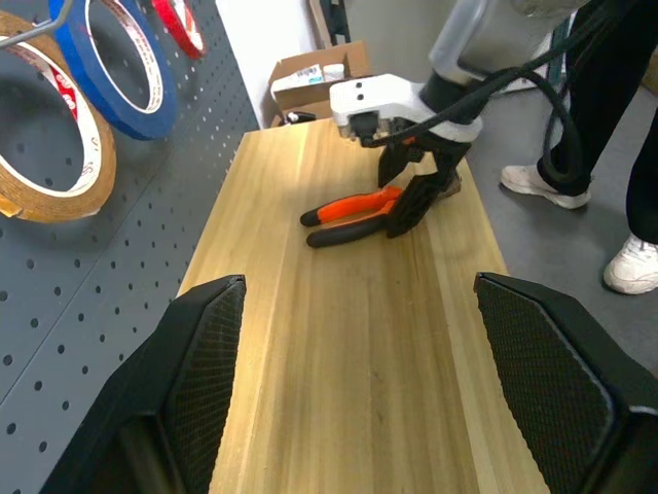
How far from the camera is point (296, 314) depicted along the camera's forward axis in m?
0.320

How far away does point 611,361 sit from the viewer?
63mm

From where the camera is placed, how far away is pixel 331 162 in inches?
18.66

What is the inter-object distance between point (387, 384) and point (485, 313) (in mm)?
176

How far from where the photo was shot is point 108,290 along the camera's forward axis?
0.921 ft

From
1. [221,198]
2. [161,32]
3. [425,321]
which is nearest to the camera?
[425,321]

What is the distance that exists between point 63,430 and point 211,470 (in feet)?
0.695

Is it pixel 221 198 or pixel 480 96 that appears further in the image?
pixel 221 198

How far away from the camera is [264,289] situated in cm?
34.6

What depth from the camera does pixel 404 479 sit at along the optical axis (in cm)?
22.1

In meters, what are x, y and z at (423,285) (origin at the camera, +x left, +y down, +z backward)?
(-0.073, 0.028, -0.315)

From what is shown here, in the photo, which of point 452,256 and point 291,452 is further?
point 452,256

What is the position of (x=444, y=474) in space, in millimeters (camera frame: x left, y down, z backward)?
(-63, 123, -219)

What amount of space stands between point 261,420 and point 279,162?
0.321 metres

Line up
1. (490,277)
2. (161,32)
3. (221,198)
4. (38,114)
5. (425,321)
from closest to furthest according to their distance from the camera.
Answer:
(490,277) < (38,114) < (425,321) < (161,32) < (221,198)

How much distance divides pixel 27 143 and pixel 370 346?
244mm

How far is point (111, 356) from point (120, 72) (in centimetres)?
21.1

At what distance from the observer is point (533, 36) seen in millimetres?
238

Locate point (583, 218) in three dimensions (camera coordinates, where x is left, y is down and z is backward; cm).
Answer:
(-74.9, -9.1, -117.8)

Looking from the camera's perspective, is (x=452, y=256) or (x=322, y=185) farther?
(x=322, y=185)

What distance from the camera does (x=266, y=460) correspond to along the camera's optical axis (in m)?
0.242

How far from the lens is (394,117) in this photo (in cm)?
29.7

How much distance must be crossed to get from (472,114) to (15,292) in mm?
307
